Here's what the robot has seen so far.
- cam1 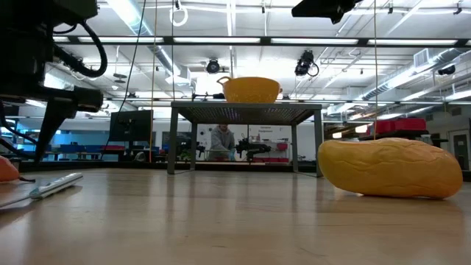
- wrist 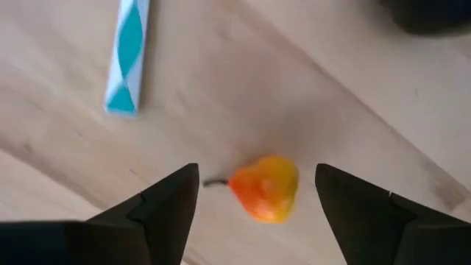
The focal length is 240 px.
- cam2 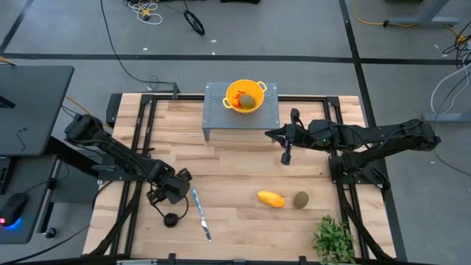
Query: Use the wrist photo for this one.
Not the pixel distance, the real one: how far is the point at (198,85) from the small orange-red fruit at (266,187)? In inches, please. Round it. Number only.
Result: 2
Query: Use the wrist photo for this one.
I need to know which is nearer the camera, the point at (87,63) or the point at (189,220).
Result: point at (189,220)
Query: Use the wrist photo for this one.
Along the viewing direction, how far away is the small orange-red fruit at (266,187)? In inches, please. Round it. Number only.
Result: 4
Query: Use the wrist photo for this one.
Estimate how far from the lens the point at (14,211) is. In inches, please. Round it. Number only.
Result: 5
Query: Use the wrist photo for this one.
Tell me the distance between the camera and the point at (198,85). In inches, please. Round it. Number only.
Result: 5
